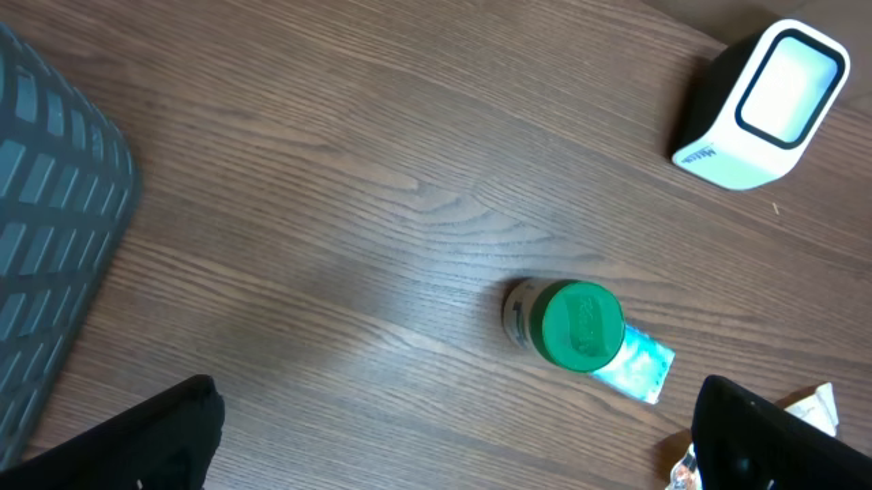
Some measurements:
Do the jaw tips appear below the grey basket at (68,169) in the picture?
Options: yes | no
yes
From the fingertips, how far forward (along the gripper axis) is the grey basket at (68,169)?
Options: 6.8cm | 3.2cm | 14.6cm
14.6cm
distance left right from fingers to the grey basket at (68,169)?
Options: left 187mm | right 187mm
left 187mm
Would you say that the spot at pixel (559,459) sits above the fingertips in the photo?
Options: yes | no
no
